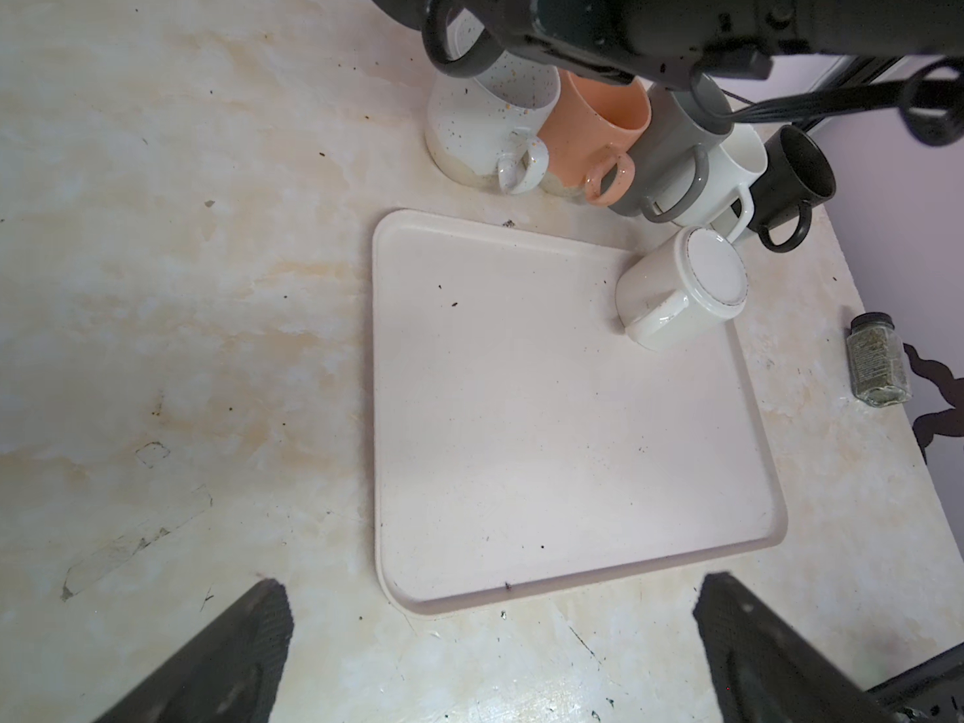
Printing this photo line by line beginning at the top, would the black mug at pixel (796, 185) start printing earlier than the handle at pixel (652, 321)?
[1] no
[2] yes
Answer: 2
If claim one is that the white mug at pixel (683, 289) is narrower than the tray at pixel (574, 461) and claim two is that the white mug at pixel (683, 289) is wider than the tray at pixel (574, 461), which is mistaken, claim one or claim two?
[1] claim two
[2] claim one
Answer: 1
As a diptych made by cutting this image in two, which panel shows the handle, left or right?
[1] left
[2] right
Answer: 2
